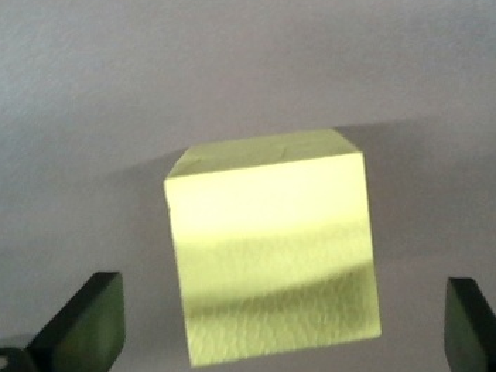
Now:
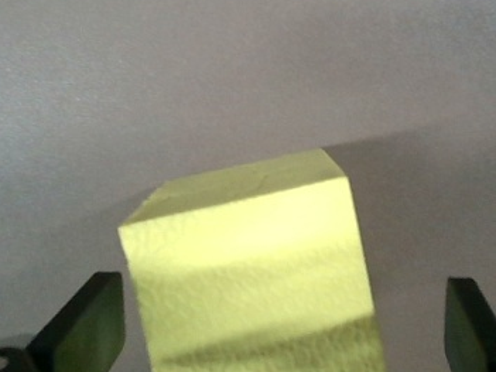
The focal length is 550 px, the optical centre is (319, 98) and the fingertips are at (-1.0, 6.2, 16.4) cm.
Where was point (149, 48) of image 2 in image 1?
[187, 24]
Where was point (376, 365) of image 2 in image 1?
[371, 313]
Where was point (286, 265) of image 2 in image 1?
[302, 224]
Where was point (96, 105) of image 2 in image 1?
[135, 71]
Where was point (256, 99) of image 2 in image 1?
[278, 79]
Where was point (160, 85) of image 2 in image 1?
[194, 59]
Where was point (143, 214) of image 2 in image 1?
[180, 171]
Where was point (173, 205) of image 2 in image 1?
[206, 166]
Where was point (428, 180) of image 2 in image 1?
[424, 165]
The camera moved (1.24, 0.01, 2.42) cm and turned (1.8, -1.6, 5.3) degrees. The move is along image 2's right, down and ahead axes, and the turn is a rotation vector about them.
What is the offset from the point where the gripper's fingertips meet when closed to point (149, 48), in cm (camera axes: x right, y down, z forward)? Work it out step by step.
Same point in image 1: (187, 24)
Lens distortion: small
With the camera's turn undone = (187, 24) rotated by (-1.8, 1.6, -5.3) degrees = (198, 54)
Parallax in x = 198 − 149 = 49 px
Pixels from centre = 198 − 319 = -121 px
Depth = (focal length × move right − pixels from centre × move ahead) / parallax = (550 × 1.24 − (-121) × 2.42) / 49 = (682 − (-292.82)) / 49 = 974.82 / 49 = 19.9 cm
Right of the camera = (x − centre x) × depth / focal length = (149 − 319) × 19.9 / 550 = -6.2 cm
Down from the camera = (y − centre y) × depth / focal length = (48 − 98) × 19.9 / 550 = -1.8 cm
Offset = (right, down, depth) − fingertips = (-6.2, -1.8, 19.9) − (-1.0, 6.2, 16.4) = (-5.2, -8.0, 3.5) cm
Between the fingers? no
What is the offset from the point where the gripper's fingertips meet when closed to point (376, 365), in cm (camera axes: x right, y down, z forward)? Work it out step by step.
Same point in image 1: (371, 313)
Lens distortion: small
With the camera's turn undone = (371, 313) rotated by (-1.8, 1.6, -5.3) degrees = (408, 327)
Parallax in y = 327 − 365 = -38 px
Pixels from centre = 327 − 98 = 229 px
Depth = (focal length × move down − pixels from centre × move ahead) / parallax = (550 × 0.01 − 229 × 2.42) / (-38) = (5.5 − 554.18) / (-38) = -548.68 / (-38) = 14.4 cm
Right of the camera = (x − centre x) × depth / focal length = (376 − 319) × 14.4 / 550 = 1.5 cm
Down from the camera = (y − centre y) × depth / focal length = (365 − 98) × 14.4 / 550 = 7.0 cm
Offset = (right, down, depth) − fingertips = (1.5, 7.0, 14.4) − (-1.0, 6.2, 16.4) = (2.5, 0.8, -2.0) cm
Between the fingers? maybe
